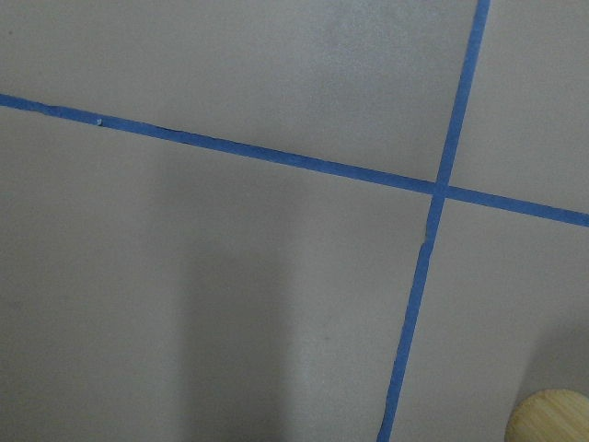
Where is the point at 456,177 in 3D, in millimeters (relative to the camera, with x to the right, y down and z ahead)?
(129, -34, 344)

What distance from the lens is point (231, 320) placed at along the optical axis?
1.175ft

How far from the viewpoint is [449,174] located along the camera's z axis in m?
0.344

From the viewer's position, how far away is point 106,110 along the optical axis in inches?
14.08

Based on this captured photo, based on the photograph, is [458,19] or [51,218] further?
[51,218]

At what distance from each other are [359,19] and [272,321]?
0.257m

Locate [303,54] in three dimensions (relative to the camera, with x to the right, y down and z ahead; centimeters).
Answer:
(0.6, -13.4, 34.7)

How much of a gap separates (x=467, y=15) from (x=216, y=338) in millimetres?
333

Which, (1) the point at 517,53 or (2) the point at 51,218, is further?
(2) the point at 51,218

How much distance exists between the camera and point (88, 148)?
36.0 cm

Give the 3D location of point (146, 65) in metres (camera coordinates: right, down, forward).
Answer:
(-0.124, -0.128, 0.354)

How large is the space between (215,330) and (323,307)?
9.3 centimetres

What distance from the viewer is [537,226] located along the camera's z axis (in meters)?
0.342

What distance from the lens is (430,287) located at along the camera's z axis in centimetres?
34.8

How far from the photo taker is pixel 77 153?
1.182 ft

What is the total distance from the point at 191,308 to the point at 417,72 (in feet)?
0.883

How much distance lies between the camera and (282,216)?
353 millimetres

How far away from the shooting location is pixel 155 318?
14.24 inches

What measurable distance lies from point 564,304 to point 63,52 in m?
0.463

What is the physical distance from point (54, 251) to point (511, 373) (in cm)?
39.5
